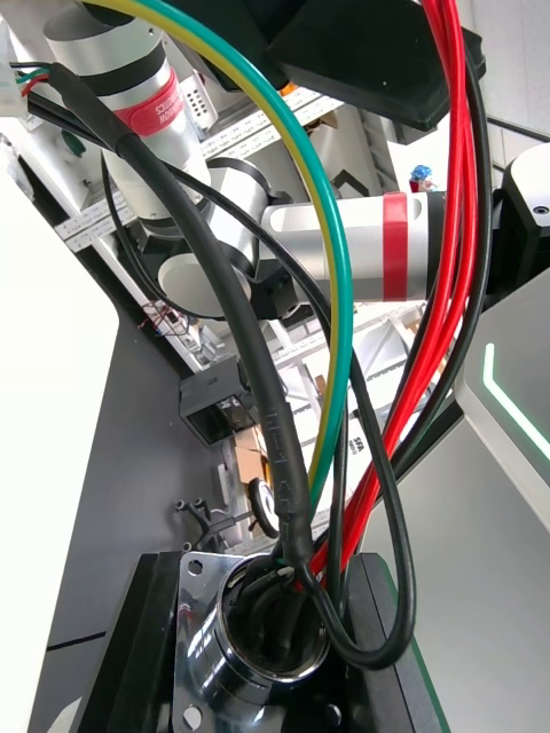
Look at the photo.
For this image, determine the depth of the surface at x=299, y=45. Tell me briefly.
13.5 centimetres.

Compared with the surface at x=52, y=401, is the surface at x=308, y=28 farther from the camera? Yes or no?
no

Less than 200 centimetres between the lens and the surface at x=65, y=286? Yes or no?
yes

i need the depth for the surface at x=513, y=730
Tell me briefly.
Roughly 16.4 centimetres from the viewpoint.

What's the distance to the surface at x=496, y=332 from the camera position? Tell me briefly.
Looks like 23.1 centimetres.

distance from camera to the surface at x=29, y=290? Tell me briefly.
Roughly 66.6 centimetres from the viewpoint.

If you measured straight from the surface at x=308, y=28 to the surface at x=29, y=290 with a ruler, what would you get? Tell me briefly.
The distance is about 64.9 centimetres.

